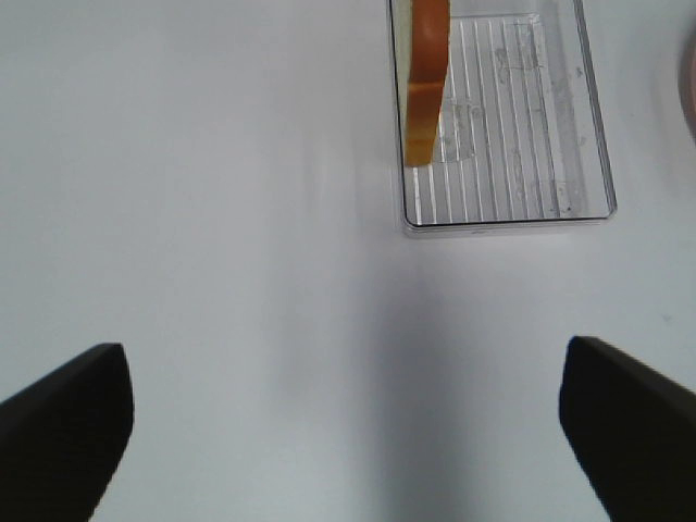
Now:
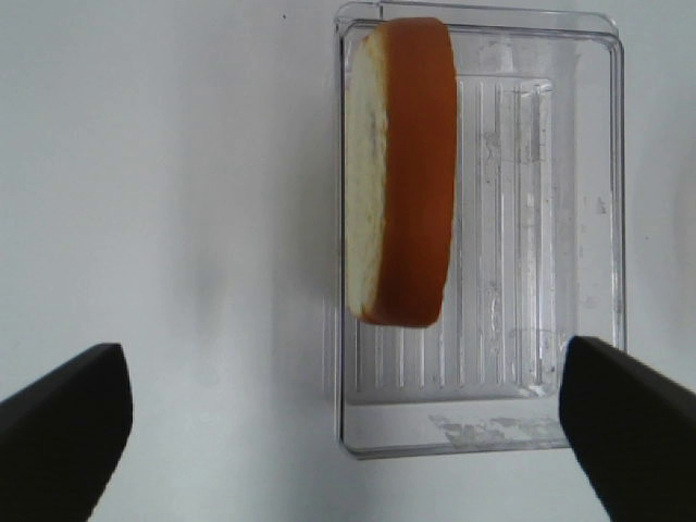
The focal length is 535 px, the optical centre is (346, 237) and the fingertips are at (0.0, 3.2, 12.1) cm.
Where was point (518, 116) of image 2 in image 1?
[518, 39]
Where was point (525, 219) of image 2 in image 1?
[534, 105]
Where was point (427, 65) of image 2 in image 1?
out of view
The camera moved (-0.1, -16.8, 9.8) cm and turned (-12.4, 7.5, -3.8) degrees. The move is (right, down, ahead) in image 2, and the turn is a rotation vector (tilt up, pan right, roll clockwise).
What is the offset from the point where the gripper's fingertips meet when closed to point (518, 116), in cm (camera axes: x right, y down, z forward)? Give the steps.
In image 1: (518, 39)
Lens distortion: small
Without the rotation = (518, 39) rotated by (12.4, -7.5, 3.8) degrees = (475, -85)
Parallax in y = -85 − 116 = -201 px
Pixels from centre = -85 − 237 = -322 px
Depth = (focal length × move down − pixels from centre × move ahead) ÷ parallax = (535 × (-16.8) − (-322) × 9.8) ÷ (-201) = (-8988 − (-3155.6)) ÷ (-201) = -5832.4 ÷ (-201) = 29.0 cm
Right of the camera = (x − centre x) × depth ÷ focal length = (518 − 346) × 29.0 ÷ 535 = 9.3 cm
Down from the camera = (y − centre y) × depth ÷ focal length = (116 − 237) × 29.0 ÷ 535 = -6.6 cm
From the fingertips = (right, down, depth) − fingertips = (9.3, -6.6, 29.0) − (0.0, 3.2, 12.1) = (9.3, -9.8, 16.9) cm
Between the fingers? no
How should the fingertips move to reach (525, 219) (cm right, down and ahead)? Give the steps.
In image 1: (534, 105)
Lens distortion: small
Without the rotation = (534, 105) rotated by (12.4, -7.5, 3.8) degrees = (482, -7)
Parallax in y = -7 − 219 = -226 px
Pixels from centre = -7 − 237 = -244 px
Depth = (focal length × move down − pixels from centre × move ahead) ÷ parallax = (535 × (-16.8) − (-244) × 9.8) ÷ (-226) = (-8988 − (-2391.2)) ÷ (-226) = -6596.8 ÷ (-226) = 29.2 cm
Right of the camera = (x − centre x) × depth ÷ focal length = (525 − 346) × 29.2 ÷ 535 = 9.8 cm
Down from the camera = (y − centre y) × depth ÷ focal length = (219 − 237) × 29.2 ÷ 535 = -1.0 cm
From the fingertips = (right, down, depth) − fingertips = (9.8, -1.0, 29.2) − (0.0, 3.2, 12.1) = (9.8, -4.2, 17.1) cm
Between the fingers? no
